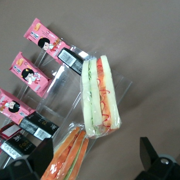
fingertip-to-black packet at [71, 61] lateral offset (cm): left 6.3
the sandwich at [100, 97] distance (gripper tips) (cm): 8.5
the black packet at [71, 61] distance from viewpoint (cm): 29.9
